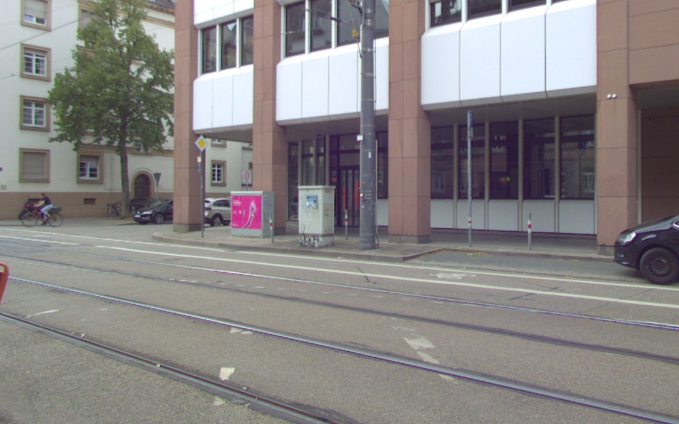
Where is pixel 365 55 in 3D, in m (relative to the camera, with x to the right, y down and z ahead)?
(0.70, -4.02, 15.68)

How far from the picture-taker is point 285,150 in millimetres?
21035

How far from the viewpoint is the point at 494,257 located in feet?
47.8

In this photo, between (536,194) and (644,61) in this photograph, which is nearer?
(644,61)

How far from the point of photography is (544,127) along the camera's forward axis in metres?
22.2

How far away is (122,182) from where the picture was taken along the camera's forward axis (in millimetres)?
42930

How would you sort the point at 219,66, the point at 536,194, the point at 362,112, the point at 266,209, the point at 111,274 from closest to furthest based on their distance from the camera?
the point at 111,274
the point at 362,112
the point at 536,194
the point at 266,209
the point at 219,66

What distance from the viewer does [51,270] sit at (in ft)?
40.9

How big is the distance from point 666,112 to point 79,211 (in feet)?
118

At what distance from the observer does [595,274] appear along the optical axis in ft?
37.7

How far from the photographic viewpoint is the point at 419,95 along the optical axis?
1663 centimetres

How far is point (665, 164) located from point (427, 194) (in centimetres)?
656

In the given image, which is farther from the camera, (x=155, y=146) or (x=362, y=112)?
(x=155, y=146)

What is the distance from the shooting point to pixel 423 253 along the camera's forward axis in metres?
14.9

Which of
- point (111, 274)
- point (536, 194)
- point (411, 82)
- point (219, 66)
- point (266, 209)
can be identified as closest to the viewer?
point (111, 274)

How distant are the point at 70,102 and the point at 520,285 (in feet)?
102

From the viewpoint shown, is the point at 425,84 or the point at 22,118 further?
the point at 22,118

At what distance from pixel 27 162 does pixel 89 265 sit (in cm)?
2880

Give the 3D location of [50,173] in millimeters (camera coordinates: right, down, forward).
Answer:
(-18381, -2443, 39346)

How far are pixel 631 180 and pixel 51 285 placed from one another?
11.7 meters

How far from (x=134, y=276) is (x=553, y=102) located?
35.2 ft

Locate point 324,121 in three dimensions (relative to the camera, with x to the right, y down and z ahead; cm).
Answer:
(-47, -283, 1928)

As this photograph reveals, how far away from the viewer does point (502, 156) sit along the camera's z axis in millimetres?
20136
